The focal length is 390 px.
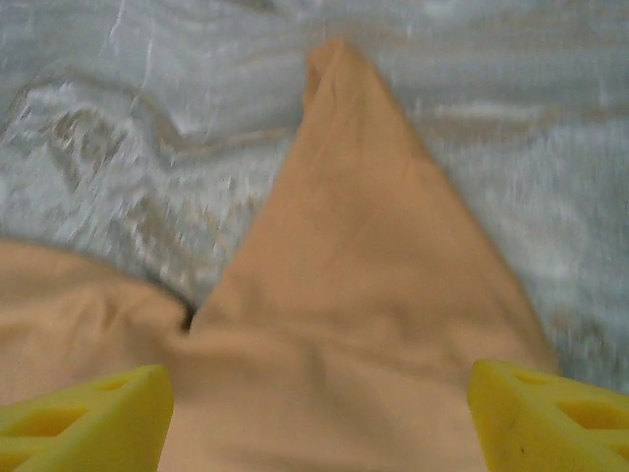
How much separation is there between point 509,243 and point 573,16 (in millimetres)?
112

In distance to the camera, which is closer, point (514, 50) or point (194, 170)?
point (514, 50)

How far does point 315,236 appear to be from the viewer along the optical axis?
20.1 cm

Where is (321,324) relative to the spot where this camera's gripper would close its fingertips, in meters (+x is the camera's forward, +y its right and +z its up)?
(0.105, 0.002, -0.010)

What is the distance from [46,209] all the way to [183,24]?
0.141 metres

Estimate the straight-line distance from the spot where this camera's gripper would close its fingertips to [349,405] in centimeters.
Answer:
10.9

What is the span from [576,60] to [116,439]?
0.750 ft

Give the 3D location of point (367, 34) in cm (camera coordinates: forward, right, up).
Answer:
(20.0, 2.7, 10.6)

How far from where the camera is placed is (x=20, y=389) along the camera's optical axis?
0.235m

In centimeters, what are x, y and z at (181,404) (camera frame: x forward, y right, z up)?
(20.2, -7.1, -8.9)

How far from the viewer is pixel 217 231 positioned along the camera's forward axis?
213 mm

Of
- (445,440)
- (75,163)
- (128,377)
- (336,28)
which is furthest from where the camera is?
(75,163)

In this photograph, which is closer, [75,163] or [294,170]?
[294,170]

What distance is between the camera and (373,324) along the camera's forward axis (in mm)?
193

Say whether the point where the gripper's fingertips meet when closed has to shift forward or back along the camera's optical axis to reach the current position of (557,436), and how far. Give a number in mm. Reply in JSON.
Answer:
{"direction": "back", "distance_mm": 32}

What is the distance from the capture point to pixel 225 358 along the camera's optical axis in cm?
20.3

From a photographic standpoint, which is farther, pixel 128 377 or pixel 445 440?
pixel 445 440

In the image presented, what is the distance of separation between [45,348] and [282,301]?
155mm

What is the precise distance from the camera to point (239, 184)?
8.32 inches

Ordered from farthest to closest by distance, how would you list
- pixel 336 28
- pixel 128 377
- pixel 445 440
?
pixel 336 28
pixel 445 440
pixel 128 377

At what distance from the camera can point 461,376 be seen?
7.14 inches

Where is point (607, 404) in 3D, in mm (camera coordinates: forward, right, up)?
(70, 54, -31)

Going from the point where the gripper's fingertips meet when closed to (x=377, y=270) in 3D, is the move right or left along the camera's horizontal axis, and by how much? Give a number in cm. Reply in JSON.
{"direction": "right", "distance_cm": 3.0}

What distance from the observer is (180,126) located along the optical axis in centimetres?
22.0

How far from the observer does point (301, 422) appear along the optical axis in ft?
0.624

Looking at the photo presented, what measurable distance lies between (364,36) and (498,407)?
18.6 cm

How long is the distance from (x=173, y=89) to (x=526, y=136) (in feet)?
0.628
